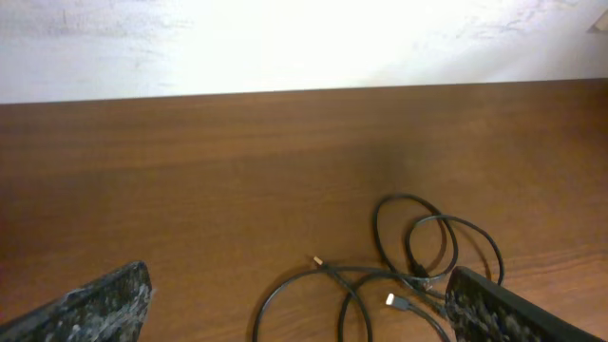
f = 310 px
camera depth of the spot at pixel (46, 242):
37.3cm
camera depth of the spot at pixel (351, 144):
54.3cm
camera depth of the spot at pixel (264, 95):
58.8cm
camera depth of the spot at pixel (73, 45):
44.6cm
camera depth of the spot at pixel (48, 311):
6.2cm
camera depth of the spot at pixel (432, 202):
49.3cm
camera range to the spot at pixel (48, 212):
39.6cm
